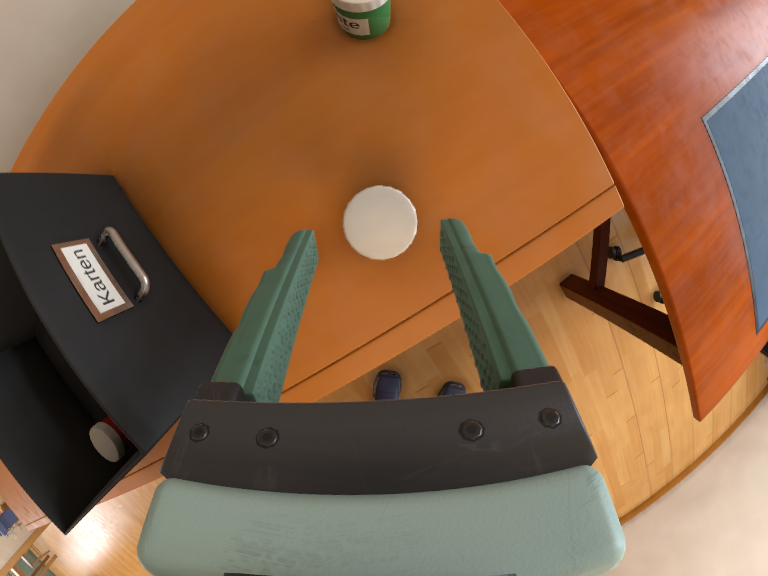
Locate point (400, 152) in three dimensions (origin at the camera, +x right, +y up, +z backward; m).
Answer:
(0.011, 0.088, -0.213)

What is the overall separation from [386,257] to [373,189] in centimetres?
3.6

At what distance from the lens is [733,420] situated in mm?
1367

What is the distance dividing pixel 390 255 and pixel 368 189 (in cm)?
3.6

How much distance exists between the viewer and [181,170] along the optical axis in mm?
216

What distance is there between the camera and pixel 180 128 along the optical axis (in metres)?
0.209

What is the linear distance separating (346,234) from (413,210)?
0.120ft

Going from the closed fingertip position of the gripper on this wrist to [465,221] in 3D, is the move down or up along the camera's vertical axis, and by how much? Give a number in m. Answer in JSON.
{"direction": "up", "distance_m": 0.020}

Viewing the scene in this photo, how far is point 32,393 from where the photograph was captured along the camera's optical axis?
0.702 feet

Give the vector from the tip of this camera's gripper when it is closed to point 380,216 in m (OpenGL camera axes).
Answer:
(0.001, 0.013, -0.006)

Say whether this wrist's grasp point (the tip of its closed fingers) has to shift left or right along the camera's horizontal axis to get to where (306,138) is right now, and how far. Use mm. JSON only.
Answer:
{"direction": "left", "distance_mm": 49}

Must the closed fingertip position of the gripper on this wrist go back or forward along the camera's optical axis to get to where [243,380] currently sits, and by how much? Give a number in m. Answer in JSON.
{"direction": "back", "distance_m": 0.084}

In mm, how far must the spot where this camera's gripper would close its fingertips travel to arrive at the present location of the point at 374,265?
64

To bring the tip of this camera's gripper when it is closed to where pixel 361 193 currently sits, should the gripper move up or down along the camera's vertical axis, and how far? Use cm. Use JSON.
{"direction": "up", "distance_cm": 2.4}

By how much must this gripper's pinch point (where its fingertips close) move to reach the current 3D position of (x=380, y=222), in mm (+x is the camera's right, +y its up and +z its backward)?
(1, 10, -7)

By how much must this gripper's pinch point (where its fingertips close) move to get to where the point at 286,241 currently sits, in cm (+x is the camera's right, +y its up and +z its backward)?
(-6.3, 0.8, -6.1)

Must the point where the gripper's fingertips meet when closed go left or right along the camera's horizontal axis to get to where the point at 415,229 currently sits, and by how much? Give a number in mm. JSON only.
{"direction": "right", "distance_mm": 19}

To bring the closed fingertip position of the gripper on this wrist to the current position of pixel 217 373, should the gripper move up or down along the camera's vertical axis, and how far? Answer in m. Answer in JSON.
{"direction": "down", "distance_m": 0.047}

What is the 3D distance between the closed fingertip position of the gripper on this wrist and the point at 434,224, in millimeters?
70

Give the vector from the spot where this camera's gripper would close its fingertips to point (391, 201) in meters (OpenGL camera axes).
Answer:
(0.007, 0.020, -0.005)
